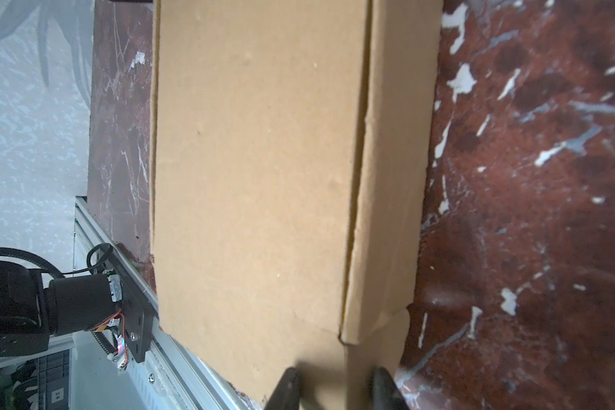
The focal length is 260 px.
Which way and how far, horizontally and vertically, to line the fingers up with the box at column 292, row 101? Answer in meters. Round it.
left 0.01 metres / up 0.08 metres
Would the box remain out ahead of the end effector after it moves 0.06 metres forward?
nope
